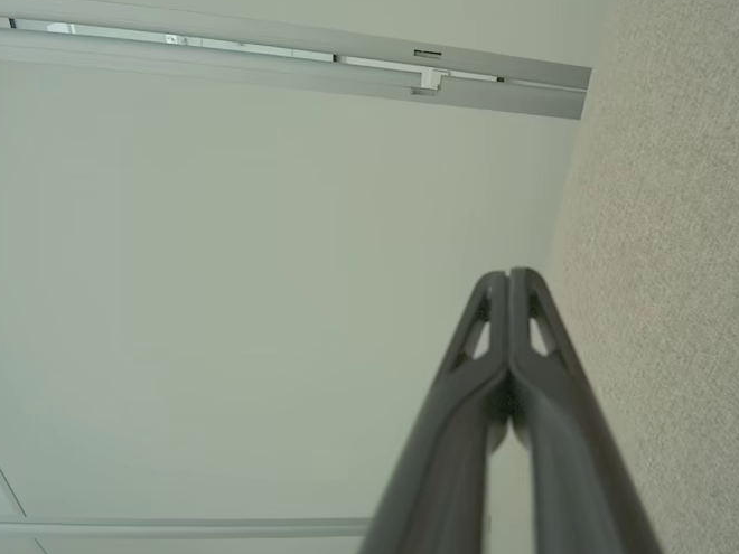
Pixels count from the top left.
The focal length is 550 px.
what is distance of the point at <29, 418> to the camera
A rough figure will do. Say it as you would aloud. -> Forty inches
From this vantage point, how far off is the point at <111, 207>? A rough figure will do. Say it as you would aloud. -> Thirty inches
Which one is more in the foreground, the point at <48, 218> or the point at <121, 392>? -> The point at <48, 218>
